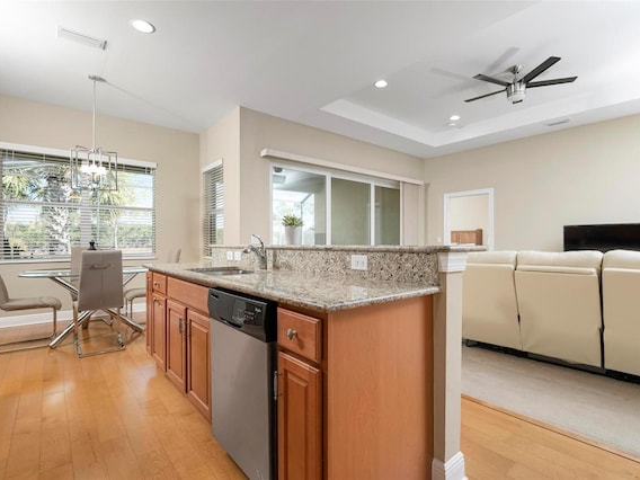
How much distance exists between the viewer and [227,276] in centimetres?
206

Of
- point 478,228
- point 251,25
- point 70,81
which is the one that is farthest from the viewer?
point 478,228

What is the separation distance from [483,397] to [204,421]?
6.22 feet

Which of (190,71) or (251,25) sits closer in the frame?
(251,25)

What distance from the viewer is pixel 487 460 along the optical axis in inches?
64.4

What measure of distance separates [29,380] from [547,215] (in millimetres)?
6778

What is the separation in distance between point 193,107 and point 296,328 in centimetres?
418

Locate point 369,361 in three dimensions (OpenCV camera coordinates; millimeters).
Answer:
(185, 452, 1212)

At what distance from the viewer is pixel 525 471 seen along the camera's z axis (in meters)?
1.54

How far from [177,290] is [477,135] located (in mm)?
5345

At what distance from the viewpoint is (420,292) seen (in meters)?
1.34

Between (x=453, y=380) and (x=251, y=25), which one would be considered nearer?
(x=453, y=380)

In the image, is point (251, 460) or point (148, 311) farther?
point (148, 311)

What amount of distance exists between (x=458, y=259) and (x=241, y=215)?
3315 millimetres

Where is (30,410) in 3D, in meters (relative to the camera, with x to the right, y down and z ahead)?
(-1.88, 1.11, 2.22)

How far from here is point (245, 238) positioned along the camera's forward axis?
171 inches

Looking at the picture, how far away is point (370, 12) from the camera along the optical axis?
2.50m

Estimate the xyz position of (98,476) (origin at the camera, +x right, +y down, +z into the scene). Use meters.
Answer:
(-1.05, 1.13, 1.61)

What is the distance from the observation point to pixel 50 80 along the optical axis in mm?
3824

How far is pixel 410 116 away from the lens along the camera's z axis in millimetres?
5249

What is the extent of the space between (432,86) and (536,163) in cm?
263

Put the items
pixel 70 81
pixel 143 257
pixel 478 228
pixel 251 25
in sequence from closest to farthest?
pixel 251 25 < pixel 70 81 < pixel 143 257 < pixel 478 228

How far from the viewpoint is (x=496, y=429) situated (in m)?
1.88
